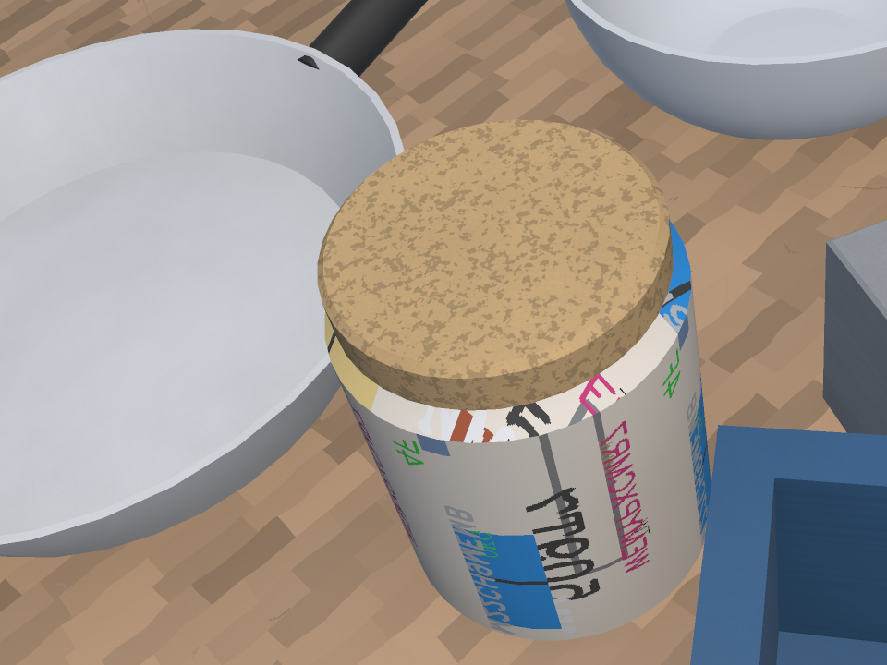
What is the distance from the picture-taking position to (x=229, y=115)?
503 millimetres

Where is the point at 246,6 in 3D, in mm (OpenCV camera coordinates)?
(-93, -154, 586)

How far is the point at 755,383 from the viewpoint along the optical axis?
1.258ft

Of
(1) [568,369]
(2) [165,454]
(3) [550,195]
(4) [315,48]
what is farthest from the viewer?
(4) [315,48]

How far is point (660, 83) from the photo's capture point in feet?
1.335

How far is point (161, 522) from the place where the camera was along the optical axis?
383 mm

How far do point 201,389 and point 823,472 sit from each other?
0.226 m

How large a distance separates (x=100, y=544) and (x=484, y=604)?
129mm

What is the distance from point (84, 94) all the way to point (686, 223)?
25.1 cm

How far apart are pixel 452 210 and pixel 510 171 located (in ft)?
0.057

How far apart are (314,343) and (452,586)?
124mm

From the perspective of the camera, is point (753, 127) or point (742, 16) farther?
point (742, 16)

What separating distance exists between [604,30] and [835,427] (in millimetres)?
147

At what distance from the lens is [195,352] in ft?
1.438

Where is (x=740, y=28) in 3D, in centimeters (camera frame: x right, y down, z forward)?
(11.7, -12.0, 49.1)

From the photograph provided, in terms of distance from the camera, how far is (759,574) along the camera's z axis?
260 millimetres

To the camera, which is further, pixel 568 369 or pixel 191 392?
pixel 191 392

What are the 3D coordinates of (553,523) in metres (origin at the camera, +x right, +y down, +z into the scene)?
(0.026, 0.045, 0.292)

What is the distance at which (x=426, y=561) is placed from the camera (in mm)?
337

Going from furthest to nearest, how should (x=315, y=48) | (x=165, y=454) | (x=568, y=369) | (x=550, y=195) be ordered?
(x=315, y=48) > (x=165, y=454) > (x=550, y=195) > (x=568, y=369)

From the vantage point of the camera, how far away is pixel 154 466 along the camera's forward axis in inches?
16.06

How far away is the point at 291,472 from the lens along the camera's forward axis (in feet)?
1.310
